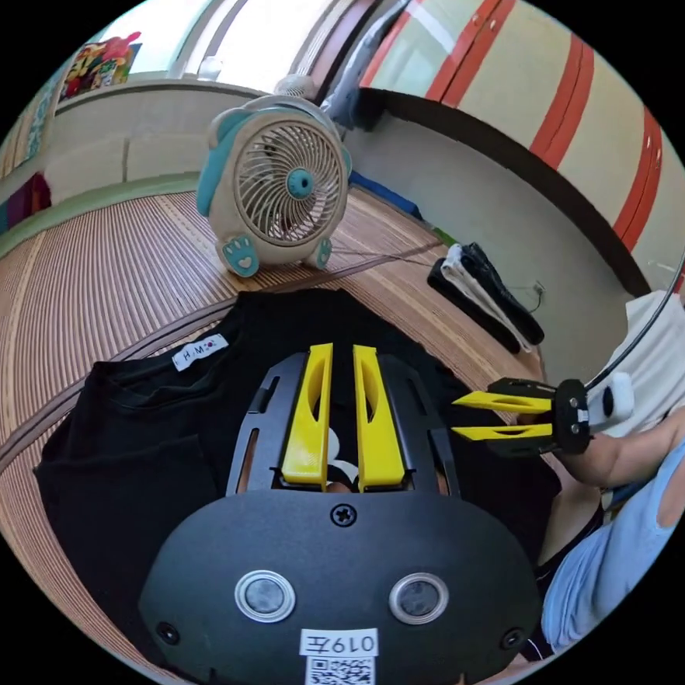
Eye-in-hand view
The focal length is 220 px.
distance from camera to point column 175, row 204 in centimeters? Number only.
55.9
Please report the distance between the lens and point column 391, row 286. In centimeters, please. Number only.
61.9
For this photo, is point column 387, row 208 or point column 208, row 232 closer to the camera?
point column 208, row 232
